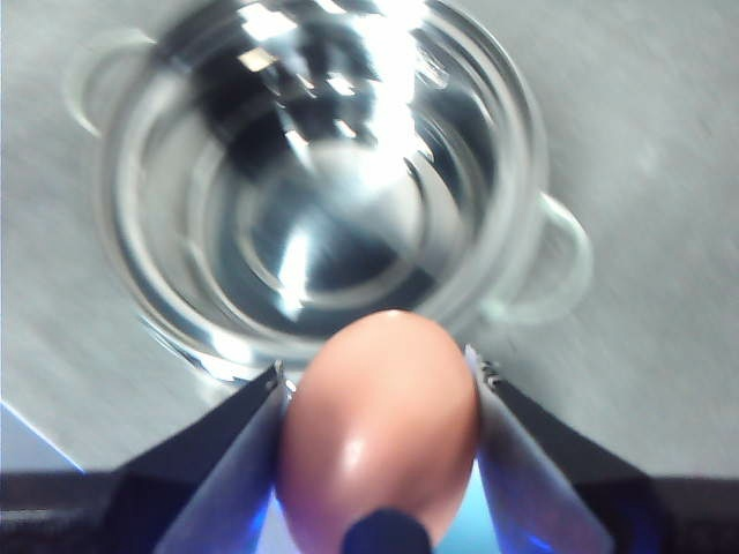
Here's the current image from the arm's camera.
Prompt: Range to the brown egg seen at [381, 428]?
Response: 10.2 centimetres

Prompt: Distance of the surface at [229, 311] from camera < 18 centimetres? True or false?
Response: False

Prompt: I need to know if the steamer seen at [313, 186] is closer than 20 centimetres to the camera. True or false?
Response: False

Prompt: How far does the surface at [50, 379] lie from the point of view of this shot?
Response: 38.2 centimetres

